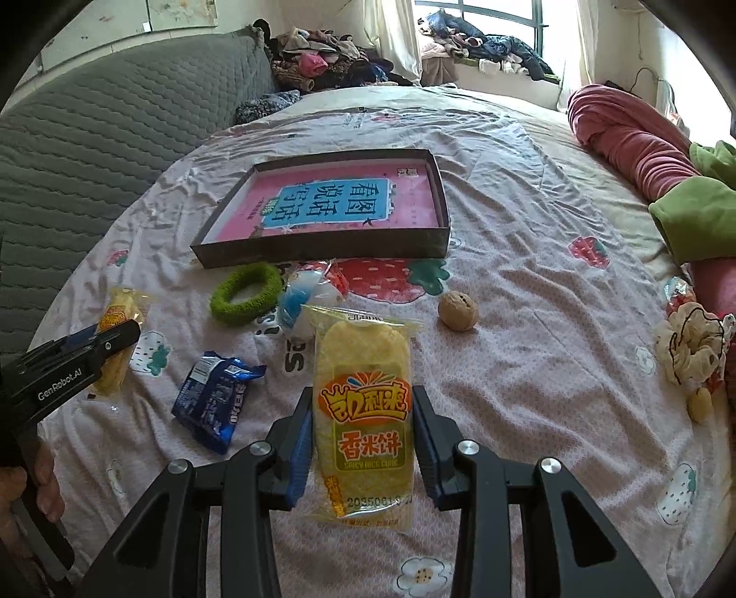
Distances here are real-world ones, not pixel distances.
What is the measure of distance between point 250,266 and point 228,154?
50.5cm

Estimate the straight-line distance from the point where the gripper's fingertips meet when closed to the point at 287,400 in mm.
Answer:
81

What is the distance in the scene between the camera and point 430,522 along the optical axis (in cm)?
13.1

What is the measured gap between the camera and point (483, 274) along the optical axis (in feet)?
0.814

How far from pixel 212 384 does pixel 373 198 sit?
291mm

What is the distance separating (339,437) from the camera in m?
0.096

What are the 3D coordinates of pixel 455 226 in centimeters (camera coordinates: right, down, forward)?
(10.5, -11.2, 30.5)

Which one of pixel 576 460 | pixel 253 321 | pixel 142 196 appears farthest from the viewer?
pixel 142 196

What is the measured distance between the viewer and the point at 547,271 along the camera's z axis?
0.242 m

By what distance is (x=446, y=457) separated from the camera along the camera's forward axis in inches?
2.85

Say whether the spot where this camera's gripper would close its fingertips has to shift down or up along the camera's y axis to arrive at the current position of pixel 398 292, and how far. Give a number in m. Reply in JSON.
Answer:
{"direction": "up", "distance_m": 0.062}

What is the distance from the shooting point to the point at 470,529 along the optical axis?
46 millimetres

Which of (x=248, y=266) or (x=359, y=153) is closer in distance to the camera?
(x=248, y=266)

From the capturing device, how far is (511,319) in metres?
0.214

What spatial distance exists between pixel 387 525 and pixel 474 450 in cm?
5.0

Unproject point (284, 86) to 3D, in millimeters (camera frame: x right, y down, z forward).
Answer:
(-480, -1388, 1180)

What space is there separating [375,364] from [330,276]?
111 mm

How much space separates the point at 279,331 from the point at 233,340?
44mm

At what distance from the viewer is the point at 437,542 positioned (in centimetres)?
12.4

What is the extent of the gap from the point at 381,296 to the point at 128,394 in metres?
0.269

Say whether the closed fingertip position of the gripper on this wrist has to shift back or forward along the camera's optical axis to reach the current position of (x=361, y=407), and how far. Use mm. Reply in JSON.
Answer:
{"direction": "back", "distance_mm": 30}

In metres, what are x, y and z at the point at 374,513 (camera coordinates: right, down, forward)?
(0.003, 0.070, 0.087)

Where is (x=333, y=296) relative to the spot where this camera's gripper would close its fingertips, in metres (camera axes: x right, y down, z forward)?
(-0.024, -0.055, 0.071)

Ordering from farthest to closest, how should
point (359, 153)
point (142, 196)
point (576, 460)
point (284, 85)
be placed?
1. point (284, 85)
2. point (142, 196)
3. point (359, 153)
4. point (576, 460)

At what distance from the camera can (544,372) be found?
176 millimetres

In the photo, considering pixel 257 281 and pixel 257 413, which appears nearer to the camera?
pixel 257 413

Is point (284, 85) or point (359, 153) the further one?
point (284, 85)
